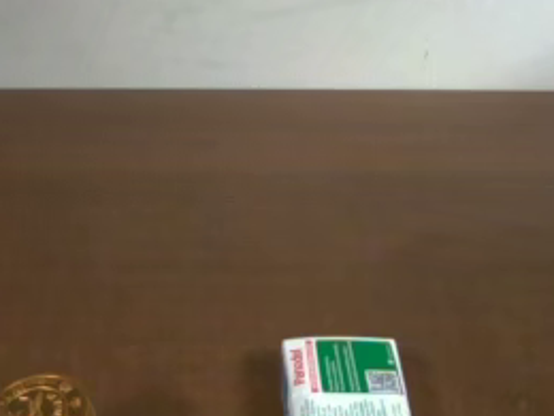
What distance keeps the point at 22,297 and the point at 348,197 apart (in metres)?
0.217

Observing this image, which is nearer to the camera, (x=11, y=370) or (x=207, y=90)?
(x=11, y=370)

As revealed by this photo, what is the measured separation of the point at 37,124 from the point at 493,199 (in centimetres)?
35.9

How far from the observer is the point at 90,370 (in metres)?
0.334

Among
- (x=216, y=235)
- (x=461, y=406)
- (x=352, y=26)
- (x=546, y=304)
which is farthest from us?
(x=352, y=26)

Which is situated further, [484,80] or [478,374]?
[484,80]

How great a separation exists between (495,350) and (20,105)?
0.439 metres

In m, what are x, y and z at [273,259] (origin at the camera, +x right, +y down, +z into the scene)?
(-0.002, 0.030, 0.413)

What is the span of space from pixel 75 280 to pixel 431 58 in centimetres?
37.5

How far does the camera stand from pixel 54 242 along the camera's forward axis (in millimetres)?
423

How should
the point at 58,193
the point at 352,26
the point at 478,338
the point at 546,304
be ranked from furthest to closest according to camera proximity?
the point at 352,26 → the point at 58,193 → the point at 546,304 → the point at 478,338

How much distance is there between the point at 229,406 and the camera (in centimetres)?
31.8

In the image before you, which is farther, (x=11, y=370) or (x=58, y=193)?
(x=58, y=193)

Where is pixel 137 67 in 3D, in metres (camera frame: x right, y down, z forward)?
(-0.125, -0.126, 0.612)

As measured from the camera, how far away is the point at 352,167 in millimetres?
507

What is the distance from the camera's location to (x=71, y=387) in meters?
0.257

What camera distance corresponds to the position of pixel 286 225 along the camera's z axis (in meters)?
0.441

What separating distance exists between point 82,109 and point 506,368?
40.3 cm

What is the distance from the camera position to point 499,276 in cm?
40.1

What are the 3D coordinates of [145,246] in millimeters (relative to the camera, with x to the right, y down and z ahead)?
(-80, 23, 422)

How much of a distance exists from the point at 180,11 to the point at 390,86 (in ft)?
0.652

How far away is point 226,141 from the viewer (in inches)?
21.15

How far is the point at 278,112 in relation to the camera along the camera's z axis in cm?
58.3
